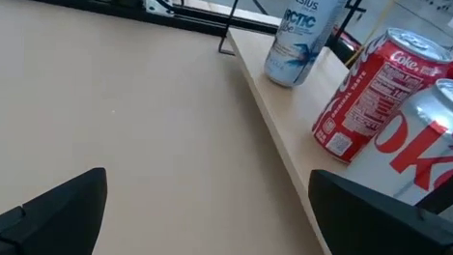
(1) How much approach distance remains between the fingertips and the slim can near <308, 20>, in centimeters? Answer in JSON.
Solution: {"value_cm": 26.1}
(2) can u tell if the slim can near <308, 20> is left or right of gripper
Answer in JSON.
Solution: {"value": "right"}
